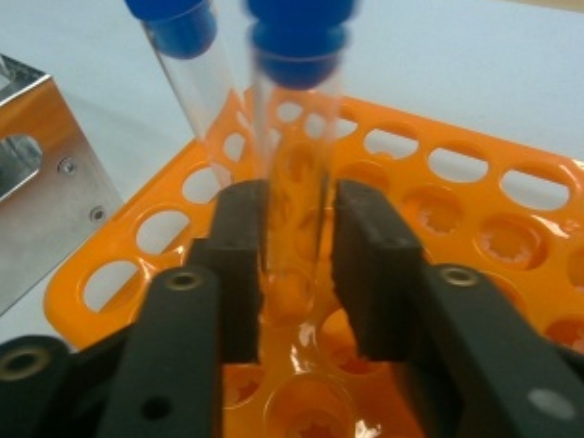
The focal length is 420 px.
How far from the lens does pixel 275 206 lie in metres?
0.076

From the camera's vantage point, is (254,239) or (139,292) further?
(139,292)

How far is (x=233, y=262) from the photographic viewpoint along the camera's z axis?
2.86 inches

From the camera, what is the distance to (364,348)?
80mm

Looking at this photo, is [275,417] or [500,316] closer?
[500,316]

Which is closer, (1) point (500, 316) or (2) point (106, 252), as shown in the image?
(1) point (500, 316)

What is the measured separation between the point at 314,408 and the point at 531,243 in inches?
2.87

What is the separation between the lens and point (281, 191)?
73 millimetres

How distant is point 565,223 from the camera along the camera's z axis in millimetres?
117

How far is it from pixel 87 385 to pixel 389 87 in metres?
0.225

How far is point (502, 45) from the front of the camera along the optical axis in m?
0.256

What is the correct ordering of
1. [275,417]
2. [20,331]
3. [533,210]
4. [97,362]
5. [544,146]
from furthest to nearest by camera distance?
[544,146]
[20,331]
[533,210]
[275,417]
[97,362]

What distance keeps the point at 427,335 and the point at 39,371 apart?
0.193 feet

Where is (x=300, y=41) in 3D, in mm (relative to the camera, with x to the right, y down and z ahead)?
(1, -21, 49)

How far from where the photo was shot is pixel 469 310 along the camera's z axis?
64 millimetres

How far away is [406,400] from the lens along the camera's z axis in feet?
0.251

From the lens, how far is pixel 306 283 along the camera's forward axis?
0.098m

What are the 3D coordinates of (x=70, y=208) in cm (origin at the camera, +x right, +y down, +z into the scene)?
(-9.8, -0.5, 17.8)

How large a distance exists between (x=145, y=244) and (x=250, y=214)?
62 millimetres

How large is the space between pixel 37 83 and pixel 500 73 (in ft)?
0.756

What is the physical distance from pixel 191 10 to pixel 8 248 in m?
0.141

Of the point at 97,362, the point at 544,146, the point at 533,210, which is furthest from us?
the point at 544,146

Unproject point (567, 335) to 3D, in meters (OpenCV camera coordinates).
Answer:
(0.065, 0.028, 0.103)
